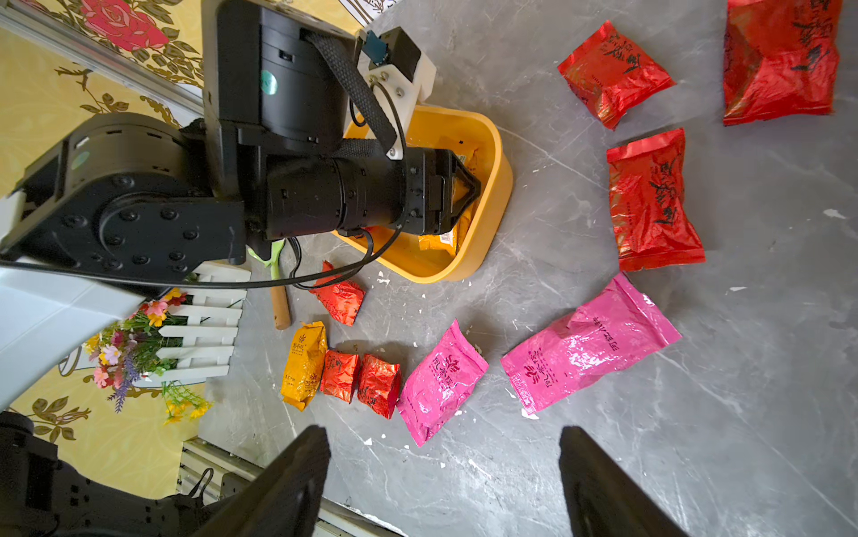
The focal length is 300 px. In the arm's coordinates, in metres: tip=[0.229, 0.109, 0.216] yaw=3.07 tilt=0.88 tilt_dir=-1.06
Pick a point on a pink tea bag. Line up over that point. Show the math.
Pink tea bag: at (618, 329)
Spot straight below the gripper: (564, 386)
Offset right in the image: about 0.043 m
Offset up in the image: about 0.040 m
Image right, in the arm's axes = (cos(yaw), sin(yaw)) = (cos(3.07), sin(3.07)) = (-0.997, 0.072)
Image up, in the arm's axes = (-sin(yaw), cos(yaw)) = (-0.072, -0.997)
Move = offset right * image right + offset up * image up = 0.043 * (-0.997, 0.072) + 0.040 * (-0.072, -0.997) = (-0.046, -0.037) m
Goal = tip + move = (0.229, 0.109) + (-0.046, -0.037) = (0.183, 0.072) m
Length of the move = sqrt((-0.046)^2 + (-0.037)^2) = 0.059 m
Lined up before moving (within 0.02 m)? 0.059 >= 0.02, so no
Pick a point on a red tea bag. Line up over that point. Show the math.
Red tea bag: at (612, 75)
Spot straight below the gripper: (564, 386)
Offset right in the image: about 0.062 m
Offset up in the image: about 0.241 m
Image right, in the arm's axes = (cos(yaw), sin(yaw)) = (cos(3.07), sin(3.07)) = (-0.997, 0.072)
Image up, in the arm's axes = (-sin(yaw), cos(yaw)) = (-0.072, -0.997)
Move = offset right * image right + offset up * image up = 0.062 * (-0.997, 0.072) + 0.241 * (-0.072, -0.997) = (-0.079, -0.236) m
Goal = tip + move = (0.229, 0.109) + (-0.079, -0.236) = (0.150, -0.127) m
Length of the move = sqrt((-0.079)^2 + (-0.236)^2) = 0.249 m
Lined up before moving (within 0.02 m)? 0.249 >= 0.02, so no
